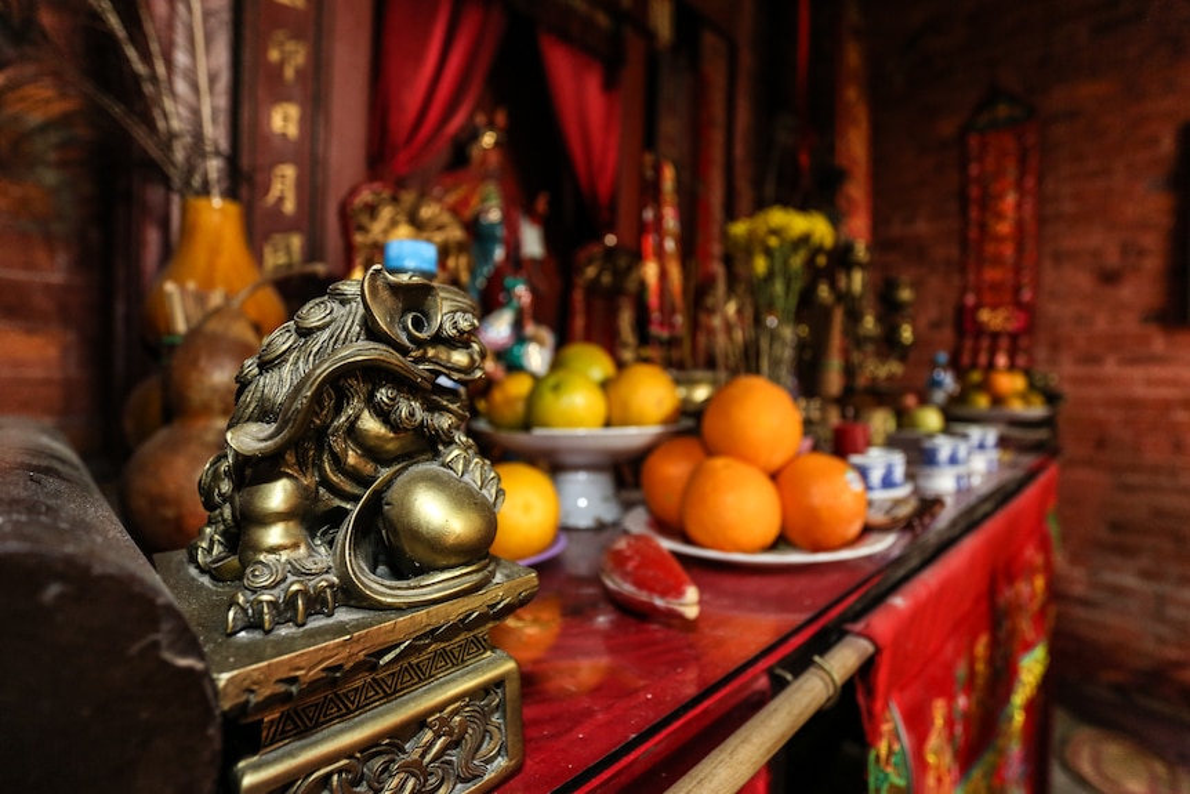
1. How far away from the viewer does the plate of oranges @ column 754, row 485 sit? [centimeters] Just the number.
61.6
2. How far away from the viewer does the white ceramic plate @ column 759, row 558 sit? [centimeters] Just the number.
60.9
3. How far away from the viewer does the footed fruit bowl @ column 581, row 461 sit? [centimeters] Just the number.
75.4
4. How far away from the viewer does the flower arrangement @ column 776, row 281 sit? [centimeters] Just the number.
99.0
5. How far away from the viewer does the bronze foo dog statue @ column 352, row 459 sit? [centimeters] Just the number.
37.5
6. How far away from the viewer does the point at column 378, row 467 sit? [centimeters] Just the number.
38.4
